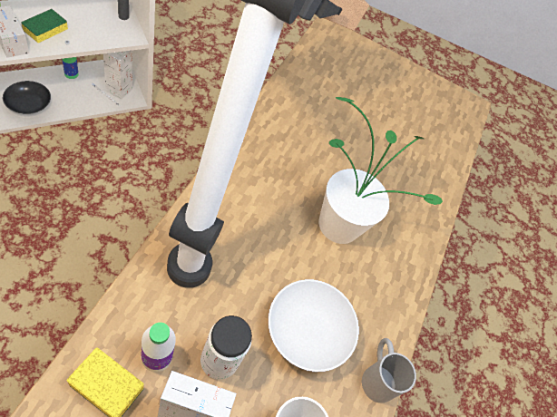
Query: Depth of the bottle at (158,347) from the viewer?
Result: I'd estimate 0.794 metres.
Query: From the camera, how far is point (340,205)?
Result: Approximately 1.002 metres.
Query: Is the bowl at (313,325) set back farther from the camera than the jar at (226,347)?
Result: Yes
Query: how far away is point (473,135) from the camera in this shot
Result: Roughly 1.371 metres from the viewpoint.
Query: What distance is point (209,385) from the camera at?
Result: Around 0.725 metres.
